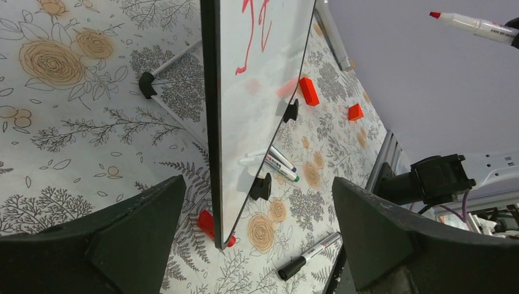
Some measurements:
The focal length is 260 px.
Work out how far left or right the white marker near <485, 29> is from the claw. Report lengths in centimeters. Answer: 15.9 cm right.
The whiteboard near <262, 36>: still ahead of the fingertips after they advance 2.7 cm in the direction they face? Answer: Yes.
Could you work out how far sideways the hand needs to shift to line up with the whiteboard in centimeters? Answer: 0.3 cm right.
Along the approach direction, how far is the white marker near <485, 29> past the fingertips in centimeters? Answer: Around 10.0 cm.
